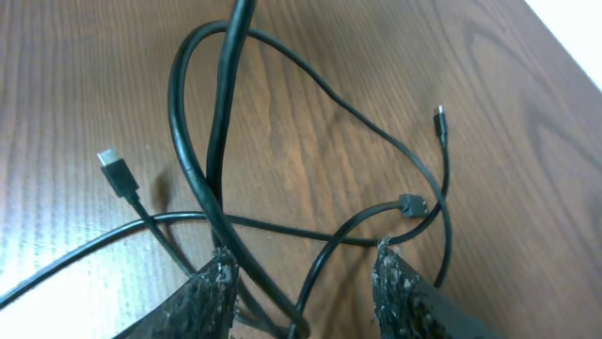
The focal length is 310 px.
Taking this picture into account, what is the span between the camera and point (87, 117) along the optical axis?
0.213 metres

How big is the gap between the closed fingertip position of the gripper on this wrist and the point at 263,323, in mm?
104

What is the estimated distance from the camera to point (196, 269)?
0.610ft

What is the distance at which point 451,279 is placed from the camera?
0.683 ft

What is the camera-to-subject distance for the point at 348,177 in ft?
0.744

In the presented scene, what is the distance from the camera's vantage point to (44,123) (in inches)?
8.14

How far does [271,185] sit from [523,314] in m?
0.194

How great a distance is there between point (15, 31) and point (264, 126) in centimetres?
20.4

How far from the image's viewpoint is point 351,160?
0.233m

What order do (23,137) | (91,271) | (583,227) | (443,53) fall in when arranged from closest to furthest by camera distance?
1. (91,271)
2. (23,137)
3. (583,227)
4. (443,53)

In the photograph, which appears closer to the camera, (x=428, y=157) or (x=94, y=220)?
(x=94, y=220)

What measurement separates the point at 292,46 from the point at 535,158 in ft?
0.768

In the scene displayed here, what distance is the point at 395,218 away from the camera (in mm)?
220

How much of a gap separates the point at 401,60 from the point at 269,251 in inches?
8.29

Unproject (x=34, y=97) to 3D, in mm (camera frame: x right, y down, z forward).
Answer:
(-186, -50, 213)

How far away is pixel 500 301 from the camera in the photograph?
0.208 metres

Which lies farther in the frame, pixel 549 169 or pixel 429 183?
pixel 549 169

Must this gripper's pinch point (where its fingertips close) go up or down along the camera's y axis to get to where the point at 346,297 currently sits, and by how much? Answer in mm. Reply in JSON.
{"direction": "down", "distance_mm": 47}

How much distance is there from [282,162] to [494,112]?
203 mm

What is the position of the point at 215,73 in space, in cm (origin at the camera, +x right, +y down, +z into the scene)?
(-6.6, -7.6, 24.5)

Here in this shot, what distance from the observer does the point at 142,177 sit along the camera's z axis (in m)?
0.203

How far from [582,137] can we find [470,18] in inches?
6.34

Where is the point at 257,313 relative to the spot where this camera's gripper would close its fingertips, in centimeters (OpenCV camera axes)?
(-2.4, 5.1, 8.6)

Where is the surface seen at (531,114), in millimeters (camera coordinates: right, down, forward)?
(219, -50, 283)

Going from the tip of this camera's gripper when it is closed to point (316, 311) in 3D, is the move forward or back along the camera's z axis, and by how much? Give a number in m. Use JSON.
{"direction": "forward", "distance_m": 0.092}

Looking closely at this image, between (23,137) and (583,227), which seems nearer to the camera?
(23,137)

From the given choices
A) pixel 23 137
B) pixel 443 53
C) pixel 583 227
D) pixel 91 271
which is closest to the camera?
pixel 91 271
